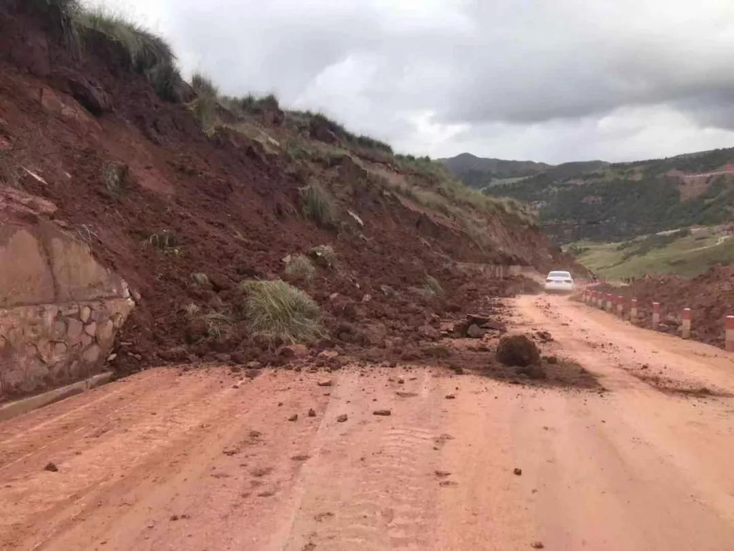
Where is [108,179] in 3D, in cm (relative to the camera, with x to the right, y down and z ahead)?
(-441, -164, 1191)

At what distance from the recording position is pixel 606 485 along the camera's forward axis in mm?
5191

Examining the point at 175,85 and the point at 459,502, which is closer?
the point at 459,502

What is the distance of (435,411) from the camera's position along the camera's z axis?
23.7ft

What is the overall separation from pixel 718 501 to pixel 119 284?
721 cm

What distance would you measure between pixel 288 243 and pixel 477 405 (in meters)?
9.08

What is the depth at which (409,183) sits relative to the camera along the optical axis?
1730 inches

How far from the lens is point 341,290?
14.6 m

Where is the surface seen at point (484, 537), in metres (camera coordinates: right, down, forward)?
(0.73, 1.62, 4.33)

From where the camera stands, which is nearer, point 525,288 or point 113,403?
point 113,403

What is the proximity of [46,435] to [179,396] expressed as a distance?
163 cm

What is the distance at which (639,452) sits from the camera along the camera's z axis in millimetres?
5996

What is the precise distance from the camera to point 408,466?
555cm

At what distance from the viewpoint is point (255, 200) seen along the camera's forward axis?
18.0 metres

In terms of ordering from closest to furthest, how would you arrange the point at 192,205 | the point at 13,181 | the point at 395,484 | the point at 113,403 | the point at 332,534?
the point at 332,534 → the point at 395,484 → the point at 113,403 → the point at 13,181 → the point at 192,205

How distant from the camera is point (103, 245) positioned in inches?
377

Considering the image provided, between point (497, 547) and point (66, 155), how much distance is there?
10.3 meters

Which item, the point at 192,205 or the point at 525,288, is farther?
the point at 525,288

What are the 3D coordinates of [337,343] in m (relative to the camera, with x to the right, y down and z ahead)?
(-0.46, 1.06, 10.84)

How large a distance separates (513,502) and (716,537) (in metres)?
1.26

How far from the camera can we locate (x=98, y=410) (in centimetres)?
694

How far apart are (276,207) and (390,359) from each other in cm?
977

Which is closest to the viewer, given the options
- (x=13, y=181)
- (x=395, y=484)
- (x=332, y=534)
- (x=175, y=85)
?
(x=332, y=534)
